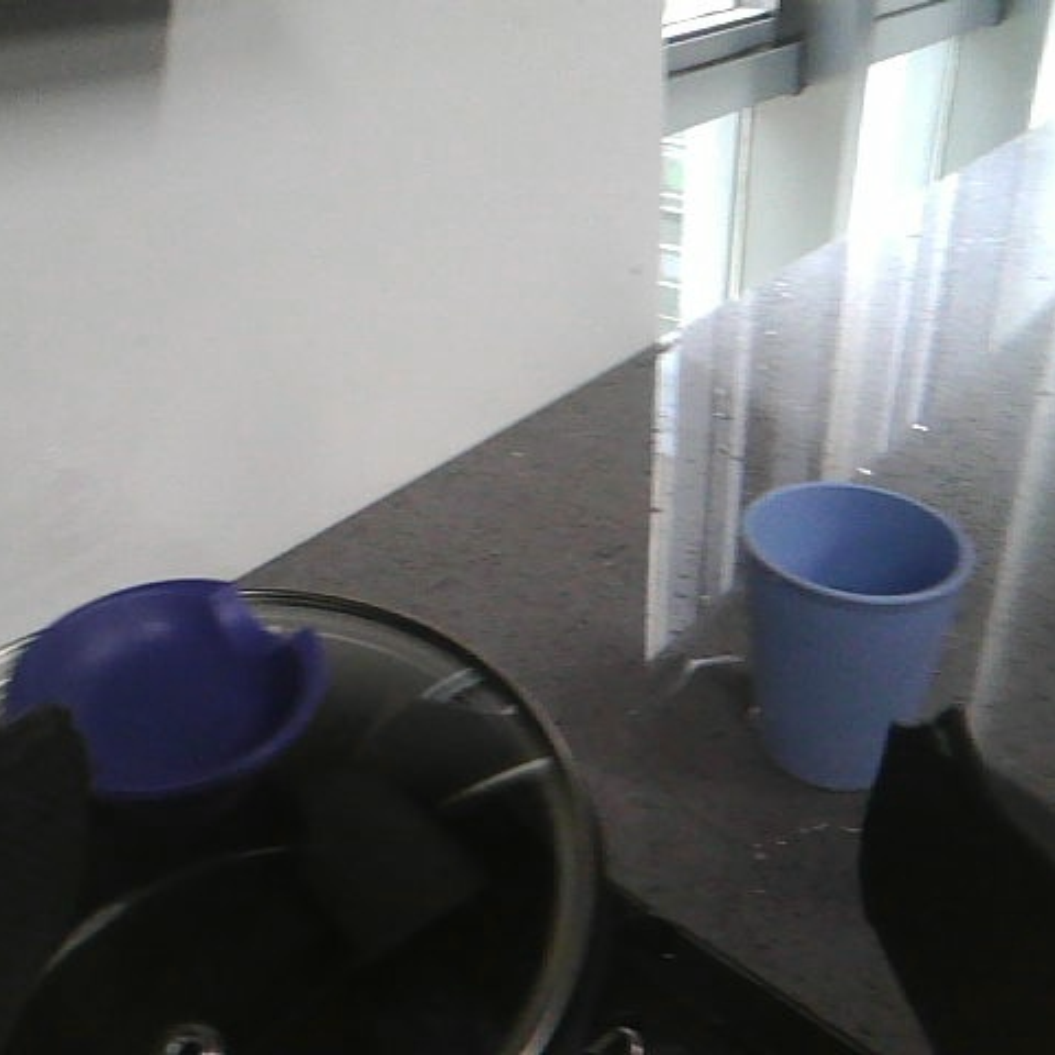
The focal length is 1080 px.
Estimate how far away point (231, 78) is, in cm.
47.9
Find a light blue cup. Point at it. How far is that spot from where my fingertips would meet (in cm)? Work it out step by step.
Where the fingertips would meet: at (481, 791), depth ≈ 11.6 cm
Light blue cup: at (858, 570), depth ≈ 44.3 cm
Ahead = object depth - fingertip depth = 44.3 - 11.6 = 32.7 cm
Right of the fingertips ≈ 15.2 cm
Down from the fingertips ≈ 0.2 cm
Total distance = √(ahead² + right² + down²) = √(32.7² + 15.2² + 0.2²) = 36.1 cm
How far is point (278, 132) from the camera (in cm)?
50.7
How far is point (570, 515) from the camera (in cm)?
63.5
